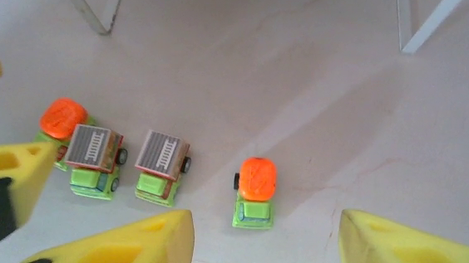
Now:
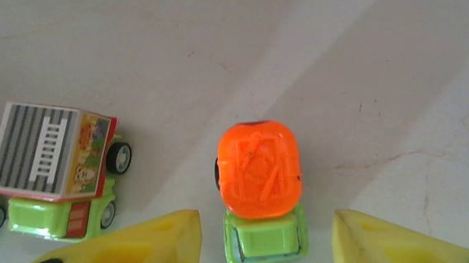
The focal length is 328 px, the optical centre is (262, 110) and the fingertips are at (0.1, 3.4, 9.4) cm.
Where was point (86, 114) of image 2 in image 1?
[184, 141]
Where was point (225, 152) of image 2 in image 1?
[245, 167]
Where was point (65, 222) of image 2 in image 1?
[163, 189]
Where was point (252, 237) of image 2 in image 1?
[249, 208]
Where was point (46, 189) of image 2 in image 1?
[163, 171]
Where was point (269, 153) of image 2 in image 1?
[264, 172]
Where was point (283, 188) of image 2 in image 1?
[267, 188]
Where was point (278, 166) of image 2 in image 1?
[266, 179]
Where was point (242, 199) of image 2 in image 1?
[249, 190]
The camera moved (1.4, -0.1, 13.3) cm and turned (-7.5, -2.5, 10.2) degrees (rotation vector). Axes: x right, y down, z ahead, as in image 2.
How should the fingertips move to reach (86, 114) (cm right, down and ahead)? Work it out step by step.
In image 1: (184, 141)
Lens distortion: small
Without the rotation = (184, 141) rotated by (7.5, 2.5, -10.2) degrees = (202, 110)
Disparity in x = 202 − 86 = 116 px
Pixels from centre = 202 − 262 = -60 px
Depth = (focal length × move right − pixels from centre × move ahead) ÷ disparity = (328 × 1.4 − (-60) × 13.3) ÷ 116 = (459.2 − (-798)) ÷ 116 = 1257.2 ÷ 116 = 10.8 cm
Right of the camera = (x − centre x) × depth ÷ focal length = (86 − 262) × 10.8 ÷ 328 = -5.8 cm
Down from the camera = (y − centre y) × depth ÷ focal length = (114 − 110) × 10.8 ÷ 328 = 0.1 cm
From the fingertips = (right, down, depth) − fingertips = (-5.8, 0.1, 10.8) − (0.1, 3.4, 9.4) = (-5.9, -3.3, 1.4) cm
If I closed now, would that point be between the fingertips? no
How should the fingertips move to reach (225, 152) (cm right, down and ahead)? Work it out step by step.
In image 1: (245, 167)
Lens distortion: small
Without the rotation = (245, 167) rotated by (7.5, 2.5, -10.2) degrees = (266, 125)
Disparity in x = 266 − 225 = 41 px
Pixels from centre = 266 − 262 = 4 px
Depth = (focal length × move right − pixels from centre × move ahead) ÷ disparity = (328 × 1.4 − 4 × 13.3) ÷ 41 = (459.2 − 53.2) ÷ 41 = 406 ÷ 41 = 9.9 cm
Right of the camera = (x − centre x) × depth ÷ focal length = (225 − 262) × 9.9 ÷ 328 = -1.1 cm
Down from the camera = (y − centre y) × depth ÷ focal length = (152 − 110) × 9.9 ÷ 328 = 1.3 cm
From the fingertips = (right, down, depth) − fingertips = (-1.1, 1.3, 9.9) − (0.1, 3.4, 9.4) = (-1.2, -2.1, 0.5) cm
If I closed now, would that point be between the fingertips? maybe
